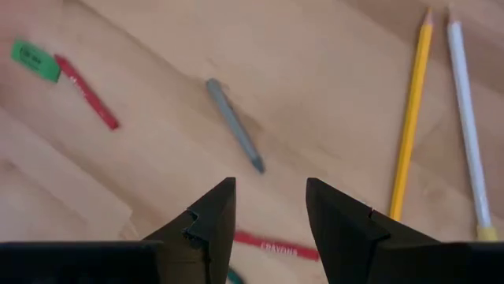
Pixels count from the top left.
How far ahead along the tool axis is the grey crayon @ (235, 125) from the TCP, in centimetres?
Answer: Still 10.9 centimetres.
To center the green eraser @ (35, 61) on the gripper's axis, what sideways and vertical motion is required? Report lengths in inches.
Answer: Move 8.6 inches to the left and 1.7 inches up.
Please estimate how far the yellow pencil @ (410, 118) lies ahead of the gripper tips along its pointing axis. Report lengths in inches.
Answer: Close to 3.3 inches.
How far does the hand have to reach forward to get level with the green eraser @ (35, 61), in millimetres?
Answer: 161 millimetres from the fingertips.
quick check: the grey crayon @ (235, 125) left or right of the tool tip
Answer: Hmm, left.
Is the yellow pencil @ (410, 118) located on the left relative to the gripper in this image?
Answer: no
